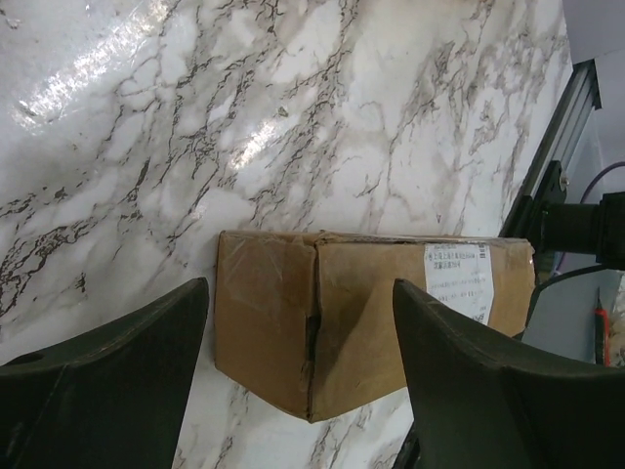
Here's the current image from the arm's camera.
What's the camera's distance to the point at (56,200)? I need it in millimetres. About 146 millimetres
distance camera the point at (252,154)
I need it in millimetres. About 204 millimetres
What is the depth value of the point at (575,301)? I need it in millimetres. About 664 millimetres
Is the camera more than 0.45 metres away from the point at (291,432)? No
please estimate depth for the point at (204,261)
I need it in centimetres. About 19 centimetres
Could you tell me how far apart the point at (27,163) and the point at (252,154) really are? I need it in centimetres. About 10 centimetres
